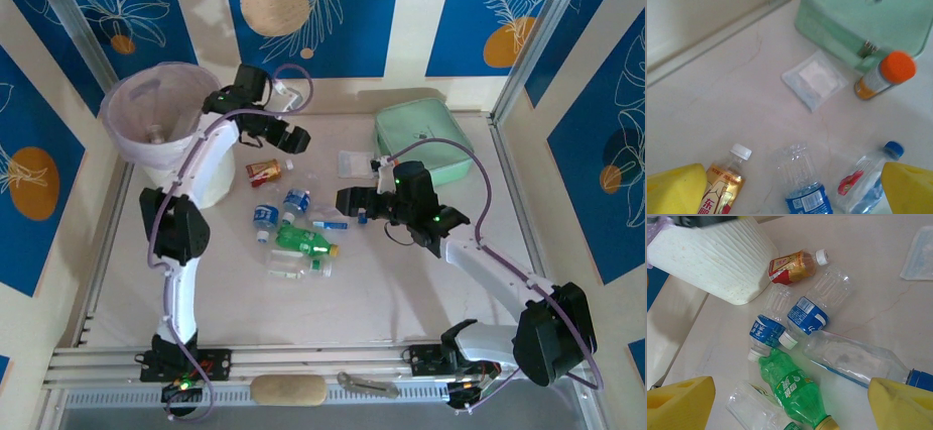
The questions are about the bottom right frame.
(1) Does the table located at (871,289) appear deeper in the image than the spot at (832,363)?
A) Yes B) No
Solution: A)
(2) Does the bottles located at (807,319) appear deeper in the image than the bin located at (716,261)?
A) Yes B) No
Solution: B)
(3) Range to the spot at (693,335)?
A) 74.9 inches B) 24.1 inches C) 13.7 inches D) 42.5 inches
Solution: B)
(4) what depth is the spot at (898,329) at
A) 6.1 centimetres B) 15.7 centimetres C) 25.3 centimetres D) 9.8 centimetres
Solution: C)
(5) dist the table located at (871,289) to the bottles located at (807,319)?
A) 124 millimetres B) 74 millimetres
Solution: A)
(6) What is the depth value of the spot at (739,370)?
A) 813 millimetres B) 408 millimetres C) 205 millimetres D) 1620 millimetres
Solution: B)
